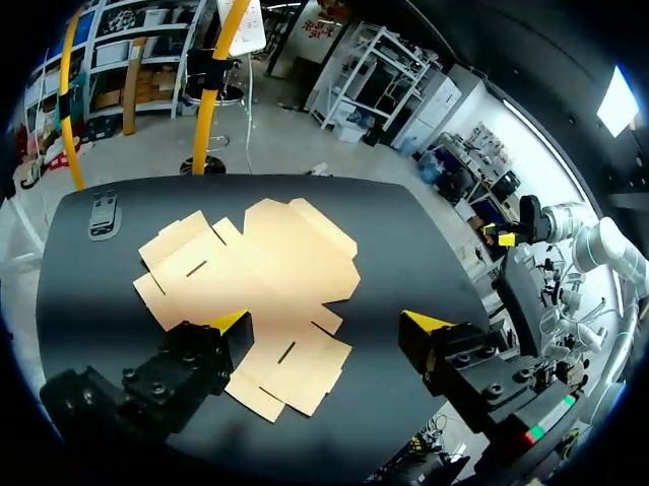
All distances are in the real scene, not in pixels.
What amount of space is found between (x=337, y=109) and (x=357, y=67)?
692 millimetres

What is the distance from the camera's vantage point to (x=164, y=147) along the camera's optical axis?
4.344ft

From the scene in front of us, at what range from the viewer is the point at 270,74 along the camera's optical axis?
3.51 meters

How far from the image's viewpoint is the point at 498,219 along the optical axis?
10.421 ft

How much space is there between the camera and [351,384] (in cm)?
29.4

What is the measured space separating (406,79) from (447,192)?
2.21 m

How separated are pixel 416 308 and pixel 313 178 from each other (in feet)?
1.43

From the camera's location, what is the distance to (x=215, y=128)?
5.789 feet

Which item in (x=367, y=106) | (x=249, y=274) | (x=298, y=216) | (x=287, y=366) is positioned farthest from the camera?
(x=367, y=106)

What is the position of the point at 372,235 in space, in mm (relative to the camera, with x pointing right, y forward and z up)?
(122, 538, 18)

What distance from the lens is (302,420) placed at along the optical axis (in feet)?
0.75

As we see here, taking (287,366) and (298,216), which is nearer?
(287,366)

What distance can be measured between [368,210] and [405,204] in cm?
23.2

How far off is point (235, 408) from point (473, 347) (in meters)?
0.29

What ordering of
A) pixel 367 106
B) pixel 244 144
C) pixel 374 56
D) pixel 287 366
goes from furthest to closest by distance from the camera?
1. pixel 367 106
2. pixel 374 56
3. pixel 244 144
4. pixel 287 366

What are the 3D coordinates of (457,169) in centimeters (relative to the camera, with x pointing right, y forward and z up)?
(259.1, 342.3, 141.0)

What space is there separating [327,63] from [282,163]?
201.2cm

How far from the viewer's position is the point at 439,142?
3803 mm

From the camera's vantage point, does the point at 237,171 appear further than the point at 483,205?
No

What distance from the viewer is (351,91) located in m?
2.43

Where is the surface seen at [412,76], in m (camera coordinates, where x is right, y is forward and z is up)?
(1.407, 2.435, 2.650)

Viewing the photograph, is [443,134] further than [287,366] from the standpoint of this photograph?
Yes

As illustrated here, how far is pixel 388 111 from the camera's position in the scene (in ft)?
9.84
